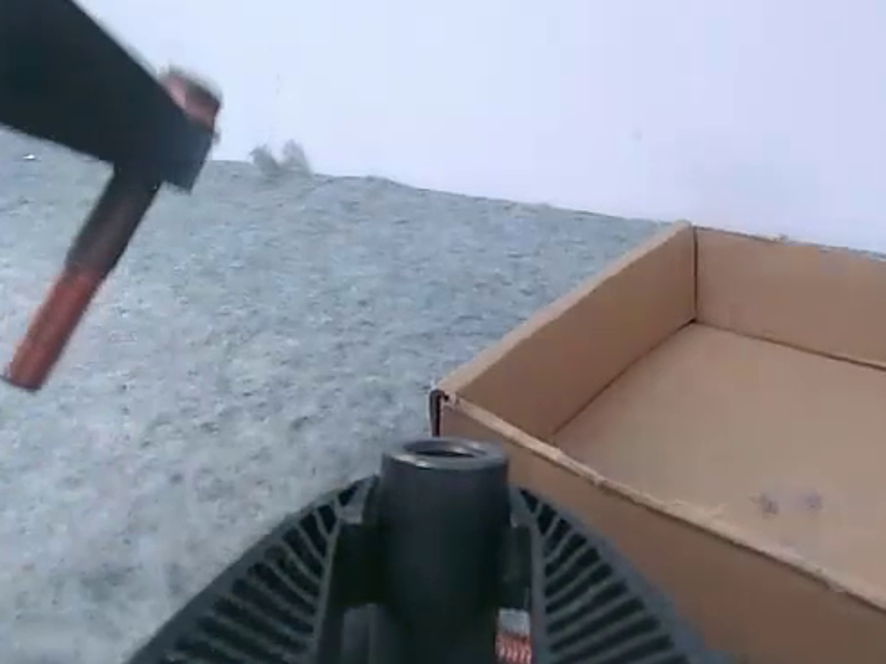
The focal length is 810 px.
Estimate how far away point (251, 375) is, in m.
0.312
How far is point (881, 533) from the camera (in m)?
0.233
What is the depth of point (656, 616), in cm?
9.2
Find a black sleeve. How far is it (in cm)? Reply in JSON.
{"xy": [438, 583], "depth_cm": 11.6}
